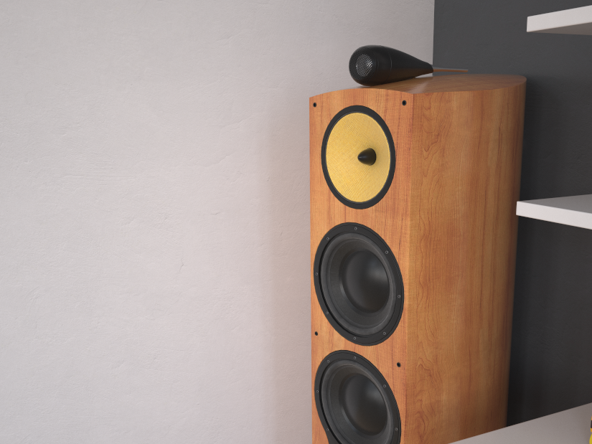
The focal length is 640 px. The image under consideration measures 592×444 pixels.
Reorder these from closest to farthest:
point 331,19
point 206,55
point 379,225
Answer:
point 379,225
point 206,55
point 331,19

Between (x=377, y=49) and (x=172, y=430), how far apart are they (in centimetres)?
93

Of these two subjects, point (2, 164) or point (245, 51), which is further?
point (245, 51)

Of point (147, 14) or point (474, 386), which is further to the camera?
point (147, 14)

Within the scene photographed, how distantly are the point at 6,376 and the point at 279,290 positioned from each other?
600 mm

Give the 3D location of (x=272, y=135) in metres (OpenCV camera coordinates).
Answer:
(-0.05, -0.19, 1.41)

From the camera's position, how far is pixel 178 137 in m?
1.32

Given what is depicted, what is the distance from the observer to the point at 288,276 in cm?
148

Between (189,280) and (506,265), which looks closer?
(506,265)

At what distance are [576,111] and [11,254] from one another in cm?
110

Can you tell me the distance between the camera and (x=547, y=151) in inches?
49.8

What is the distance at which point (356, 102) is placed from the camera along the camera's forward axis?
3.49 ft

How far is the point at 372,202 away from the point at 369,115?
14 cm

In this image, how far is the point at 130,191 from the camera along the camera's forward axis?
1.30 m

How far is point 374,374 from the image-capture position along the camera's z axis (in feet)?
3.63

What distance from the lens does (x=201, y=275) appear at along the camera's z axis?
139 cm

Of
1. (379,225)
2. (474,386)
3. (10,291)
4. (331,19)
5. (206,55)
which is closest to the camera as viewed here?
(379,225)

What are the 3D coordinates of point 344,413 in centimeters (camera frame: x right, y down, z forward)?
(9, 37, 121)

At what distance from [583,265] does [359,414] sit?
0.51m

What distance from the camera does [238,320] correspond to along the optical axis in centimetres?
144

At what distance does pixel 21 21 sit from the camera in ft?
3.82

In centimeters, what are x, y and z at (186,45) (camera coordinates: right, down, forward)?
(-22, -36, 130)

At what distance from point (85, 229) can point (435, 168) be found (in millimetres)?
699
